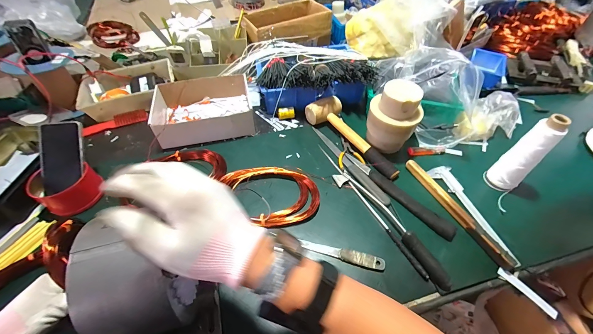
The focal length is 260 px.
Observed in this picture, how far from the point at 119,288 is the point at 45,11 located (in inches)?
47.72

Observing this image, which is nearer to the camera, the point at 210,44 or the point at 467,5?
the point at 210,44

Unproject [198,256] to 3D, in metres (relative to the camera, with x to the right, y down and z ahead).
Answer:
(-0.083, 0.076, 0.219)

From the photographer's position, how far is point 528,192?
54.8 cm

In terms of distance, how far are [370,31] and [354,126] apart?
321 mm

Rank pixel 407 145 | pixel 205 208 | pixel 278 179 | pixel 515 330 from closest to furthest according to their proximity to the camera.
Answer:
pixel 205 208
pixel 278 179
pixel 407 145
pixel 515 330

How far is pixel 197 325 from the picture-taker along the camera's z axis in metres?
0.373

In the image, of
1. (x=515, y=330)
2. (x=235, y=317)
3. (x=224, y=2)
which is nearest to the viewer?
(x=235, y=317)

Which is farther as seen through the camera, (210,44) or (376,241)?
(210,44)

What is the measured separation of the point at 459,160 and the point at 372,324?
1.744ft

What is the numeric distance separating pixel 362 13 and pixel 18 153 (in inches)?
38.61

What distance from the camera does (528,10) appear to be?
109.0cm

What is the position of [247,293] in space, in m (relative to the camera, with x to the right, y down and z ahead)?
(-0.081, 0.210, 0.429)

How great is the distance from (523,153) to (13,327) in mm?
826

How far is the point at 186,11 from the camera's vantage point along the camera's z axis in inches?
49.50

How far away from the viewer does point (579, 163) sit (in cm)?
64.1

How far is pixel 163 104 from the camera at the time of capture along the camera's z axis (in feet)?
2.460

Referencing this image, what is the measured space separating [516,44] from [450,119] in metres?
0.620

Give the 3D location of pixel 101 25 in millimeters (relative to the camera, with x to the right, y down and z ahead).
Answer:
(-834, -607, 1106)

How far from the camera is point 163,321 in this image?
312 millimetres

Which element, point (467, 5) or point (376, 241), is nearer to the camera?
point (376, 241)

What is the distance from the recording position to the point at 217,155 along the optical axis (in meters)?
0.597

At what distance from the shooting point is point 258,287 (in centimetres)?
22.9
